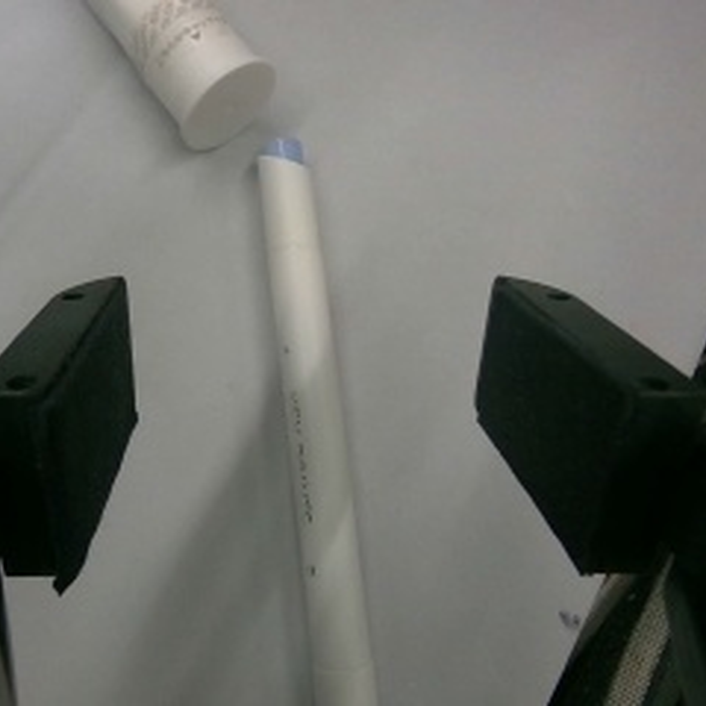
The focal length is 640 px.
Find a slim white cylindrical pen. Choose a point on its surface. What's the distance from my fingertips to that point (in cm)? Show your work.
Where the fingertips would meet: at (322, 389), depth ~ 11.2 cm
Slim white cylindrical pen: at (313, 442), depth ~ 13.7 cm
Forward = object depth - fingertip depth = 13.7 - 11.2 = 2.5 cm
Right of the fingertips ~ 0.0 cm
Down from the fingertips ~ 1.3 cm
Distance = sqrt(forward**2 + right**2 + down**2) = sqrt(2.5**2 + 0.0**2 + 1.3**2) = 2.8 cm
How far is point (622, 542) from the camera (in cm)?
8.0
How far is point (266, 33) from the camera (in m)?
0.170
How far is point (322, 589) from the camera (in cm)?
13.3
